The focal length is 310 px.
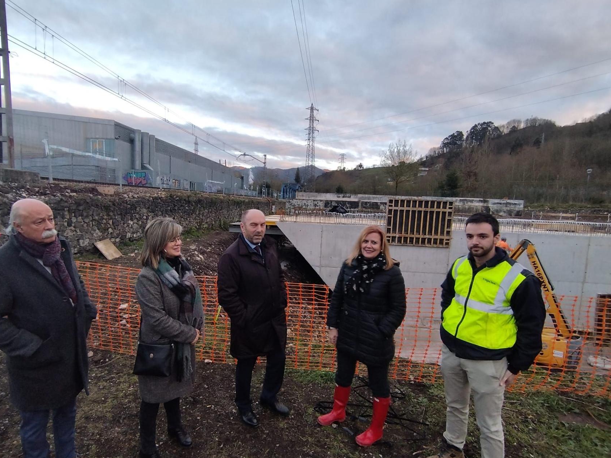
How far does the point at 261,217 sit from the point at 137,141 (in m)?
36.2

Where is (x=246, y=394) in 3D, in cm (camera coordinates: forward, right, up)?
(253, -49, -138)

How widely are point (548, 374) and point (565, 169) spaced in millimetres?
50300

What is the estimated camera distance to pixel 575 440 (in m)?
2.68

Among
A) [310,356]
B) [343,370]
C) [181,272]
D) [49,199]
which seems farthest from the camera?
[49,199]

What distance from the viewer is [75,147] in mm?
29120

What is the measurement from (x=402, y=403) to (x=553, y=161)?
54.7 metres

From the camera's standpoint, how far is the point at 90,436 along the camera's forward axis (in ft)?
7.48

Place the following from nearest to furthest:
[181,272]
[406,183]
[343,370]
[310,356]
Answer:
1. [181,272]
2. [343,370]
3. [310,356]
4. [406,183]

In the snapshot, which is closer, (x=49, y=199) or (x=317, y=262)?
(x=49, y=199)

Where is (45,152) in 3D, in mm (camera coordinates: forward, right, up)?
(24718, -21241, 6215)

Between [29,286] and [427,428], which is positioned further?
[427,428]

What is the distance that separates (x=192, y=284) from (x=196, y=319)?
0.26 m

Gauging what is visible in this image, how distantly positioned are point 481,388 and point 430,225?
12529mm

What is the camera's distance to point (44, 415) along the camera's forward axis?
1727 millimetres

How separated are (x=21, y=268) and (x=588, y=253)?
17.9 metres

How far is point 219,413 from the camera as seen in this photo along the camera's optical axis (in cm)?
264

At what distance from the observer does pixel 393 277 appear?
2.33 m

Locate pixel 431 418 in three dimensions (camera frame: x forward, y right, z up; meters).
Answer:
(2.80, 1.12, -1.69)

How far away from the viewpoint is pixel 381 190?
3964 centimetres

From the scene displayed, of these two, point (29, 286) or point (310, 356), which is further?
point (310, 356)

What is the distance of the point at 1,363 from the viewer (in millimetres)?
3203

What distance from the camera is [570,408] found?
122 inches
